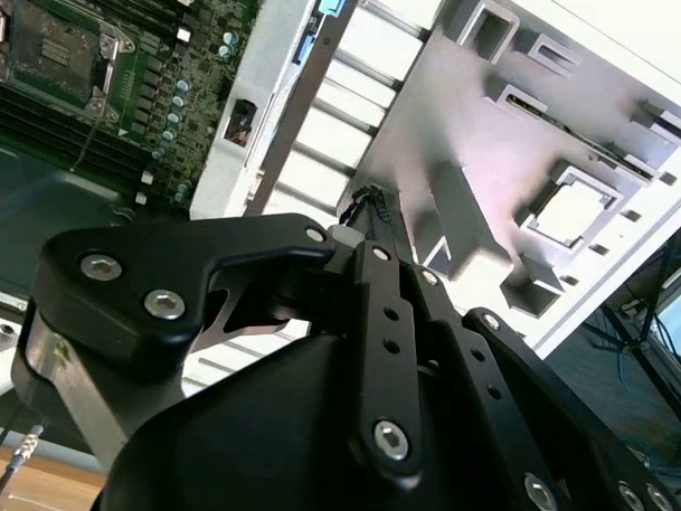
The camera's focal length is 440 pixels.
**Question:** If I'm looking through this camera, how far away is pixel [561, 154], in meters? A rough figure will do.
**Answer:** Around 0.35 m.

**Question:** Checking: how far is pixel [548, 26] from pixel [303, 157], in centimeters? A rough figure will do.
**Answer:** 20 cm

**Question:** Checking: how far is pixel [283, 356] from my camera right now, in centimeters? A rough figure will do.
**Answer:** 8 cm from the camera.

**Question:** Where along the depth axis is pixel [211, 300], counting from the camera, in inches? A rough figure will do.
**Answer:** Roughly 4 in from the viewpoint.

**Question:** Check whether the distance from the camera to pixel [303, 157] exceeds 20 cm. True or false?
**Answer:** True.

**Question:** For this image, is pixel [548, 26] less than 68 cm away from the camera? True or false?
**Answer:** True.

